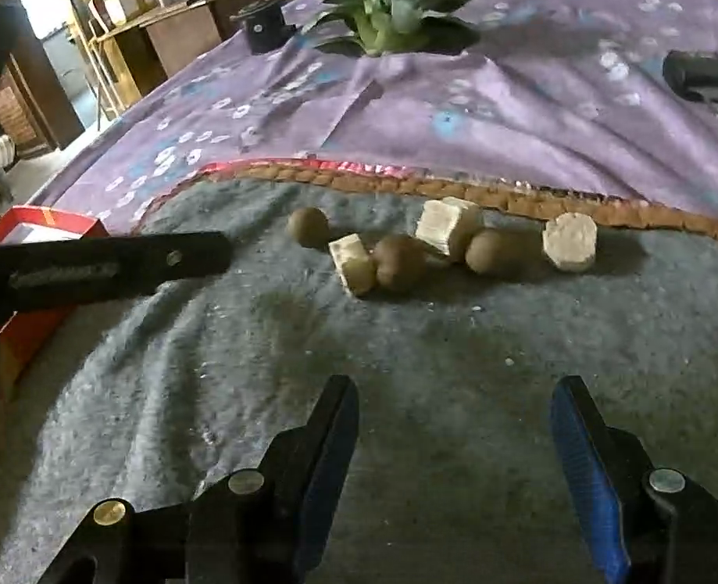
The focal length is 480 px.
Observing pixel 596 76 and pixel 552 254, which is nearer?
pixel 552 254

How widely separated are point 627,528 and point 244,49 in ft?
2.27

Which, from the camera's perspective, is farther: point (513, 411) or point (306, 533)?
point (513, 411)

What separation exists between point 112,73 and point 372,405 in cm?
243.7

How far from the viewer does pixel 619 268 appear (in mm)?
189

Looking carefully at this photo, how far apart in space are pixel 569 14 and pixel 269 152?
0.34m

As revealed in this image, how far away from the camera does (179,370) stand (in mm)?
229

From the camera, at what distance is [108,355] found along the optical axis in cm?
25.1

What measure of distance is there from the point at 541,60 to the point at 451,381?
0.988ft

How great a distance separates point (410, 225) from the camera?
246mm

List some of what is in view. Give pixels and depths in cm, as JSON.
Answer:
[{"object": "brown fruit", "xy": [308, 228], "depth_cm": 24.7}, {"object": "pale chunks", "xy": [448, 224], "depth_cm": 20.4}]

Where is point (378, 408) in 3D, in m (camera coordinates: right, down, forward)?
(0.007, 0.046, 0.187)

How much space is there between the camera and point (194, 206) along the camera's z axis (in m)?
0.32

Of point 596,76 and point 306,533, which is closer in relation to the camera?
point 306,533

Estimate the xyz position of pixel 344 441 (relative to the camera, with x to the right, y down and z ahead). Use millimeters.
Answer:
(-4, 33, 102)

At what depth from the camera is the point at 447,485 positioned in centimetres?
15.7

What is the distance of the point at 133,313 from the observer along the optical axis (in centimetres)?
27.1

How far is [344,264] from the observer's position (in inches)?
8.44
